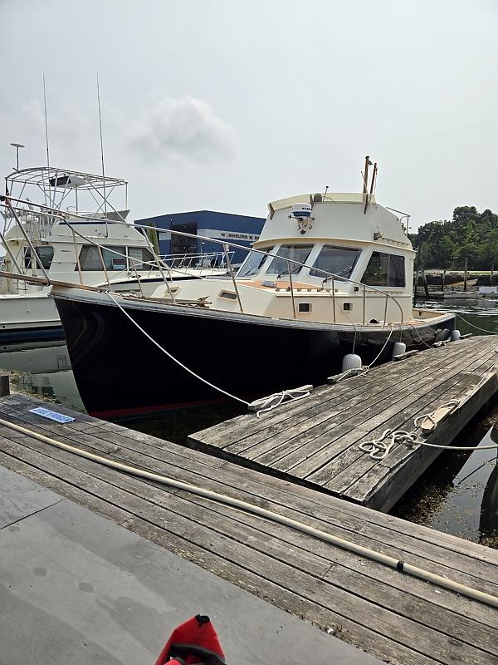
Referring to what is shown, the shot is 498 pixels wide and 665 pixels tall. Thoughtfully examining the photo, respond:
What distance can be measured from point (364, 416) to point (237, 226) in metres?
34.7

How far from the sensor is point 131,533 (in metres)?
2.40

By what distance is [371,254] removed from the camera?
25.3ft

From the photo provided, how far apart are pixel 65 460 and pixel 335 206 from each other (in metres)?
6.20

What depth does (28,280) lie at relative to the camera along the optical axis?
14.7 ft

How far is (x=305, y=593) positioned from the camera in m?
1.98

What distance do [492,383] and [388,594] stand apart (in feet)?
19.1

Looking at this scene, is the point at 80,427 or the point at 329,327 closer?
the point at 80,427

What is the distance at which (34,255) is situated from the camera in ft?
16.5

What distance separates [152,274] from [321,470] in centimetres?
1363

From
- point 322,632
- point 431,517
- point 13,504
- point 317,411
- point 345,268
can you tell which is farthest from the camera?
point 345,268

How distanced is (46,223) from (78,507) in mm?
16525

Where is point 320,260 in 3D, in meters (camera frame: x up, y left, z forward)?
(1.25, -1.25, 7.72)

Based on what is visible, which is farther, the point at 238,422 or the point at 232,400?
the point at 232,400

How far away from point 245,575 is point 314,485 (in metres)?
1.15

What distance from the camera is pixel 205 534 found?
242cm

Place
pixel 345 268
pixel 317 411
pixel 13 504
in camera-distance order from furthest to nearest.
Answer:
pixel 345 268
pixel 317 411
pixel 13 504

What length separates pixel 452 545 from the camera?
2.39 metres

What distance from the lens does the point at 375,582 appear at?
6.79 feet

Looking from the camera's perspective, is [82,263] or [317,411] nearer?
[317,411]

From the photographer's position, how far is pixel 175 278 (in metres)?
14.9

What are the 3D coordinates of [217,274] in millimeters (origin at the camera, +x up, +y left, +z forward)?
(2191, 1214, 16906)

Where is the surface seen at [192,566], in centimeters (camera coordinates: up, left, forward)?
(-112, 27, 214)
